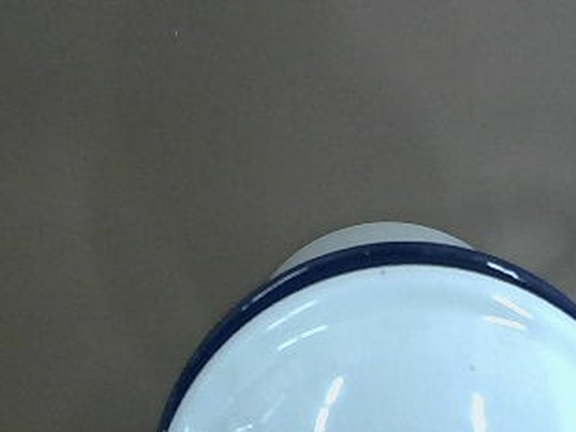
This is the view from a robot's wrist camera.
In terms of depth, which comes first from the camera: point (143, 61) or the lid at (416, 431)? The lid at (416, 431).
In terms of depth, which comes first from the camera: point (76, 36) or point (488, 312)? Point (488, 312).
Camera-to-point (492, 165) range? About 11.0 in.
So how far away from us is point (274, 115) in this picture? About 11.1 in.
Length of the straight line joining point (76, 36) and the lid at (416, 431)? About 7.1 in.
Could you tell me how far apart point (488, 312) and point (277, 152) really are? About 5.0 in.
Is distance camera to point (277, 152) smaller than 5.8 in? No.
